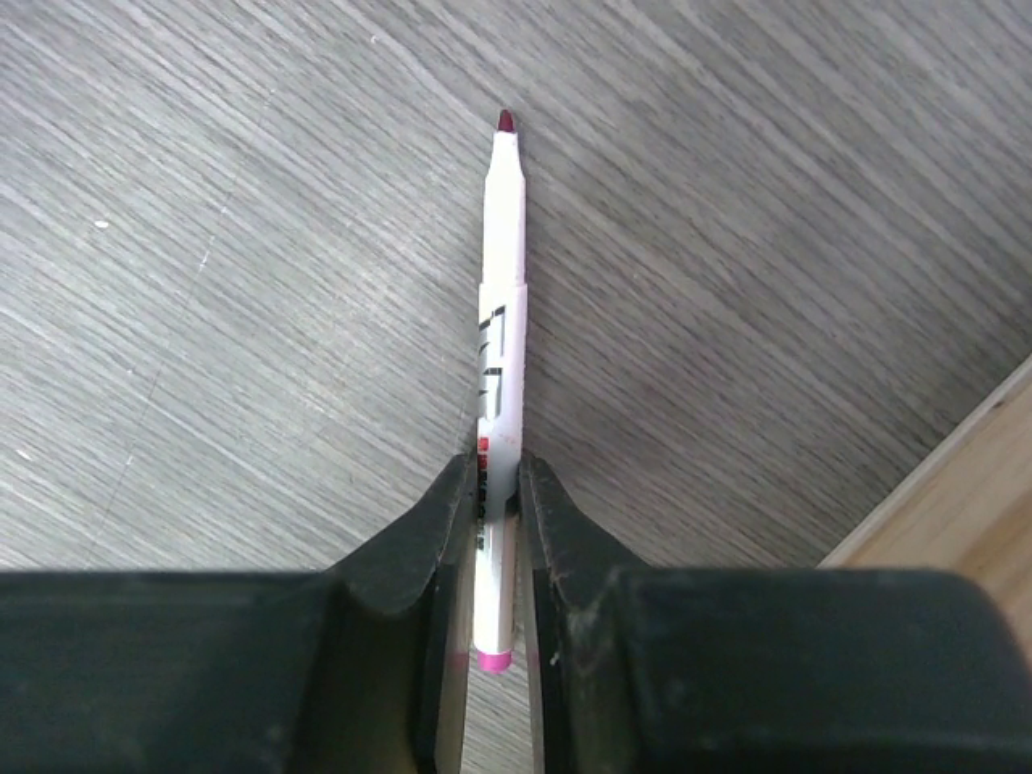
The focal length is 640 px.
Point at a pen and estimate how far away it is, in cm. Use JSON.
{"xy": [503, 289], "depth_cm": 13.0}
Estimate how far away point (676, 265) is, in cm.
13.3
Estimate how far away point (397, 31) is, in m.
0.120
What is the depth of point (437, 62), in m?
0.121
